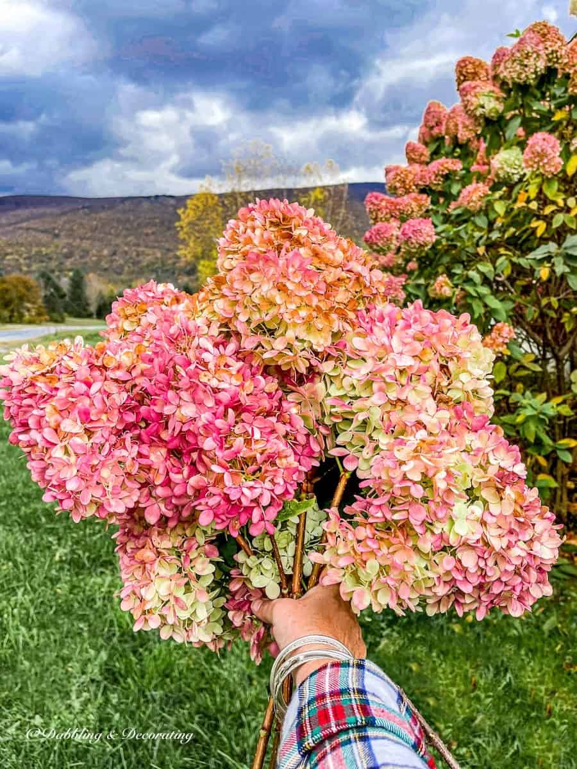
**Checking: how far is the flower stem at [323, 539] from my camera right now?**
approximately 74.0 centimetres

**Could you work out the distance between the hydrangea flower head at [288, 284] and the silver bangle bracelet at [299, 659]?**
approximately 29.3 centimetres

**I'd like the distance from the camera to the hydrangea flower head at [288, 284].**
approximately 70.2 centimetres

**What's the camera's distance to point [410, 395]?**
approximately 68.3 centimetres

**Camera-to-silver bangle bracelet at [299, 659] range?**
approximately 68.0 centimetres

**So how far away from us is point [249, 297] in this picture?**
approximately 71.8 centimetres

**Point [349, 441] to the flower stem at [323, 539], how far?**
approximately 9.1 centimetres

